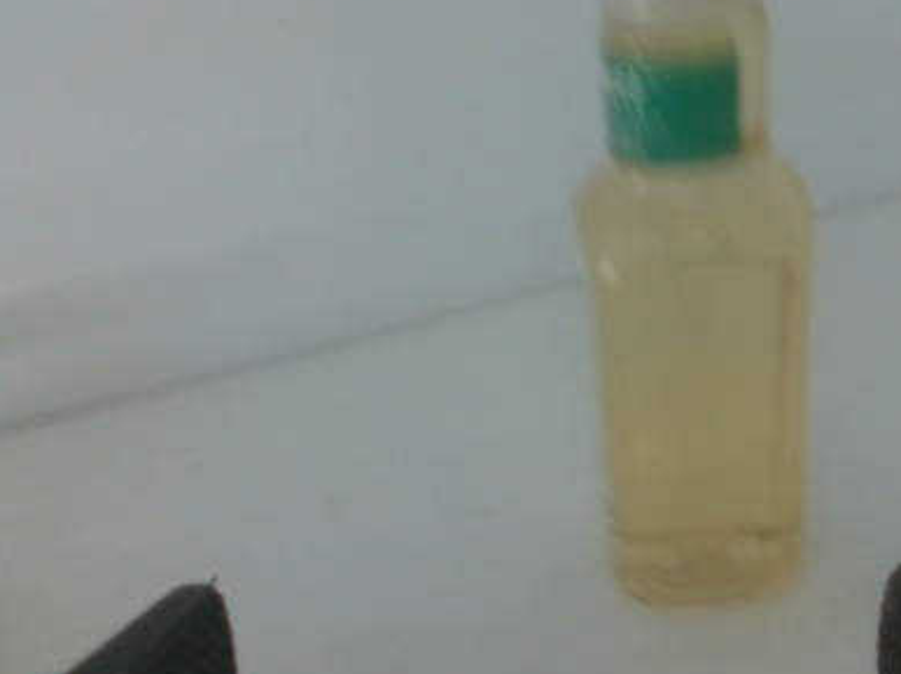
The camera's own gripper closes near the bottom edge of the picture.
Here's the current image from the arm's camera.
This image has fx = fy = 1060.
<question>In a straight line, how far is the yellow-liquid bottle at (694, 362) from the fingertips? In centimeters, please.</question>
<answer>It's 17.4cm.</answer>
